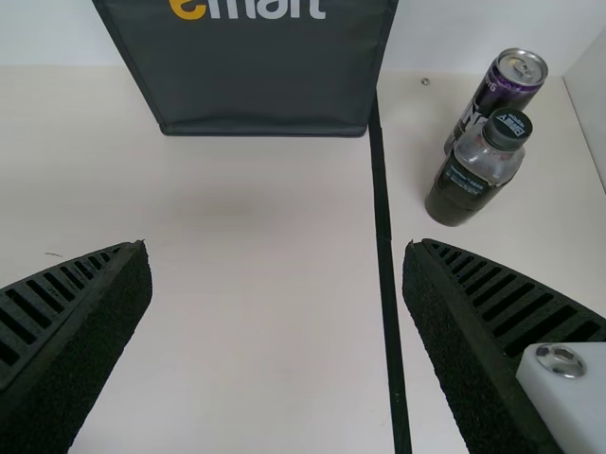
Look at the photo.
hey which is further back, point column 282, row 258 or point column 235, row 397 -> point column 282, row 258
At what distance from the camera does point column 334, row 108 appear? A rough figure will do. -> approximately 19 in
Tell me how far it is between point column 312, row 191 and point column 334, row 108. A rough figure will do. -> approximately 4 in
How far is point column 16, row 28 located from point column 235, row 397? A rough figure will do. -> approximately 23 in
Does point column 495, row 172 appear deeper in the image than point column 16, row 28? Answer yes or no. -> no
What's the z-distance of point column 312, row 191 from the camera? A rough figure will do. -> approximately 20 in
